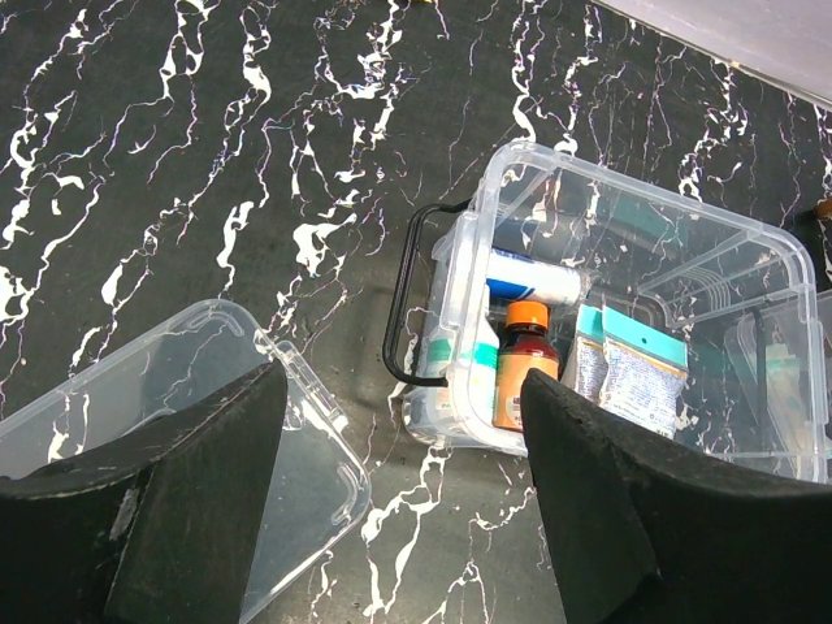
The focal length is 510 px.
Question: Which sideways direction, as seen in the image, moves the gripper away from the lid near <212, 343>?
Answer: right

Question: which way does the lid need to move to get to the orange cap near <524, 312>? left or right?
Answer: right

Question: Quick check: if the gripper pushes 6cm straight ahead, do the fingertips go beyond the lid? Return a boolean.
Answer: false

